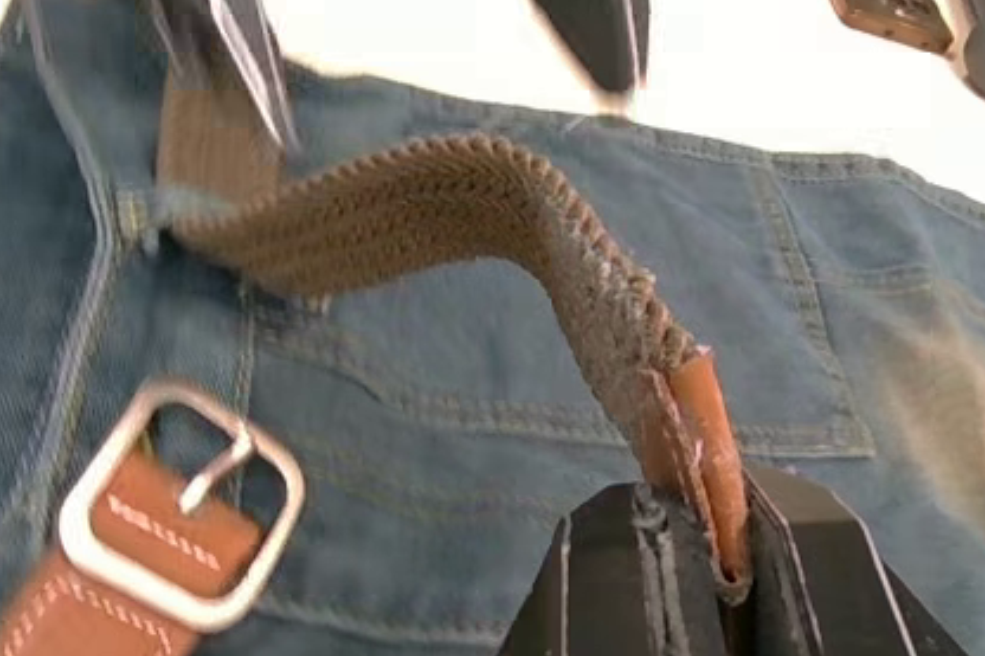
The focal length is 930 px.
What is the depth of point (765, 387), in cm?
31.3
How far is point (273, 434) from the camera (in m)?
0.216
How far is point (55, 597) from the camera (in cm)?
16.9
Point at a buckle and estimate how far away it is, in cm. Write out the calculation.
Location: (209, 616)
Endpoints: (97, 453), (274, 564)
Size in the image = √((274 - 97)² + (564 - 453)²) = 209 px
Real size ≈ 4.1 cm
Distance from the camera = focal length × real size / size in the image = 930 × 4.1 / 209 = 18.2 cm
